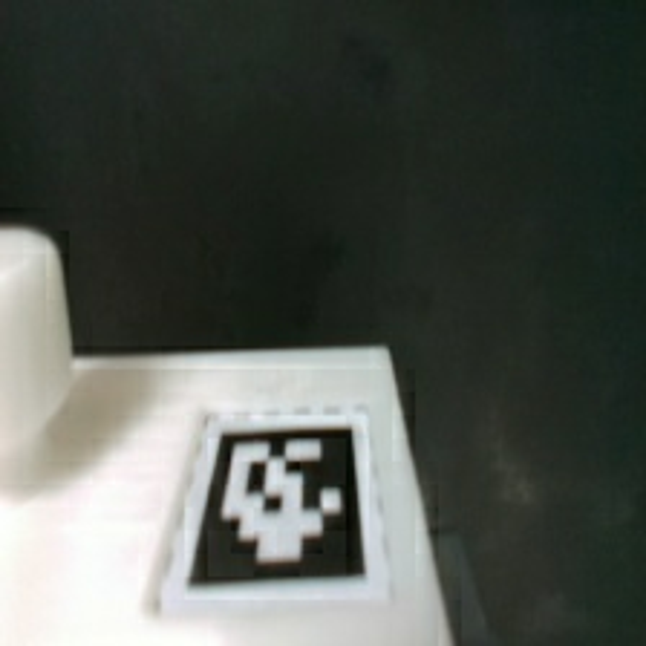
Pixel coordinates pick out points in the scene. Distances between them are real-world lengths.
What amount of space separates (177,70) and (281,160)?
31mm

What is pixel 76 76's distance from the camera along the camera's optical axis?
0.415 ft

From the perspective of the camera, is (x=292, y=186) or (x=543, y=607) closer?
(x=292, y=186)

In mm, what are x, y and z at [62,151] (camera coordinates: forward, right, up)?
(131, -76, 27)

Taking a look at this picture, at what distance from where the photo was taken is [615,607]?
0.149 m

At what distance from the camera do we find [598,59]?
0.119m

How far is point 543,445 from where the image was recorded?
5.51 inches

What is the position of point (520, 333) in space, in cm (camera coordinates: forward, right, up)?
(13.4, 5.6, -0.3)

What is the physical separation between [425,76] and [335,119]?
2.5 cm

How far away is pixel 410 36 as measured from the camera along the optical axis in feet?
0.395

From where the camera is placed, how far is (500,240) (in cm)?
12.9

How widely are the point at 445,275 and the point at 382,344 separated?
22 millimetres

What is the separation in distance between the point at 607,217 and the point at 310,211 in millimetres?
82

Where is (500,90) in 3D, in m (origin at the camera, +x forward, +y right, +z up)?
(0.122, 0.046, 0.034)

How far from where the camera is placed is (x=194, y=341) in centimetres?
13.9

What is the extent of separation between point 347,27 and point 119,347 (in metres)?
0.087

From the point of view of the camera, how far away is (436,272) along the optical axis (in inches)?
5.18

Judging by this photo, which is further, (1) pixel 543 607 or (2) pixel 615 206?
(1) pixel 543 607

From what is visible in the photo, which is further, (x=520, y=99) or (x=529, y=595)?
(x=529, y=595)

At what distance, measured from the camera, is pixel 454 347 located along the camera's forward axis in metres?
0.136

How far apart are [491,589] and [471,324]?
53mm
